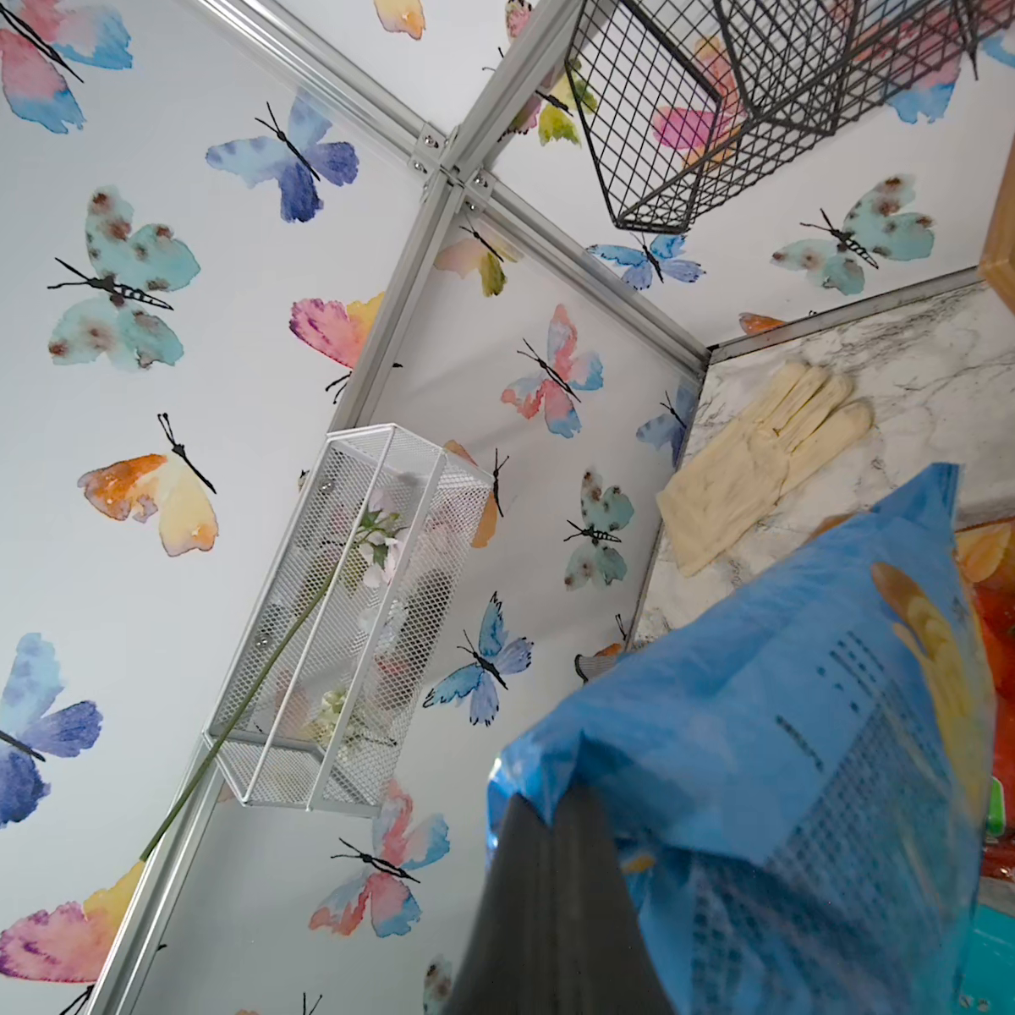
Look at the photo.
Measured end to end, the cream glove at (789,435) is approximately 23.9 cm.
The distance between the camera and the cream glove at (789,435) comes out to 58.2 cm.
